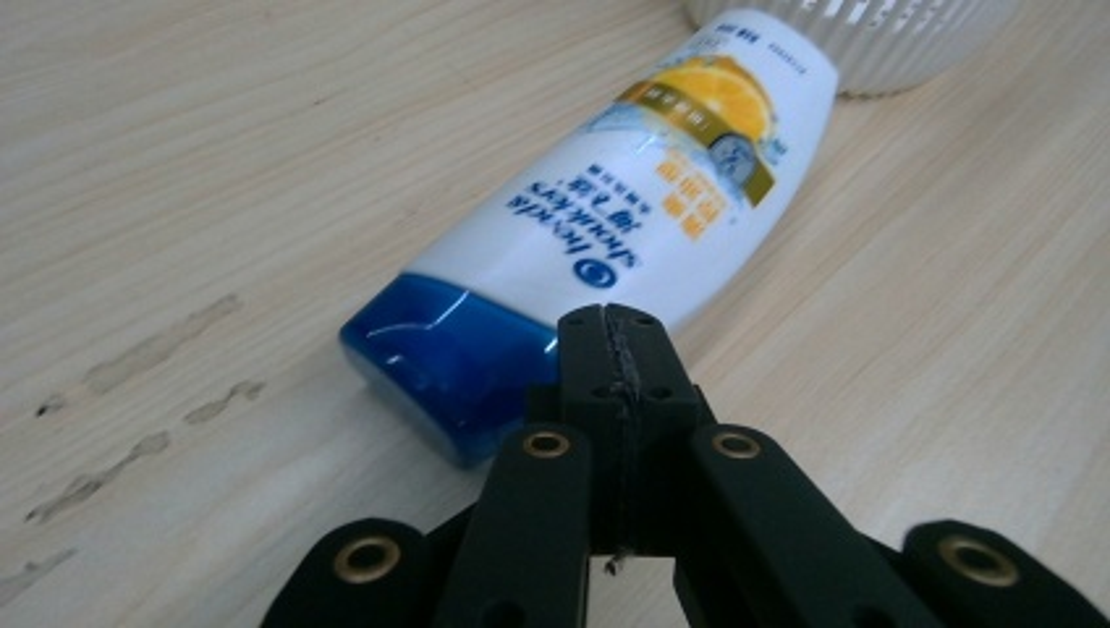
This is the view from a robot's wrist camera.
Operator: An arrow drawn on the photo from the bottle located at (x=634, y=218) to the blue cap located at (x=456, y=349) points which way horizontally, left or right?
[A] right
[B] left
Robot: [B] left
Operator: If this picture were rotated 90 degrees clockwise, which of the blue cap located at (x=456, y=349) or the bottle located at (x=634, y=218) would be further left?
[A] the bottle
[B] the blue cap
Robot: [B] the blue cap
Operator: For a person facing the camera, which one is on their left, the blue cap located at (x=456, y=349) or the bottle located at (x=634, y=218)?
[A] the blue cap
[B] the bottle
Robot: [B] the bottle
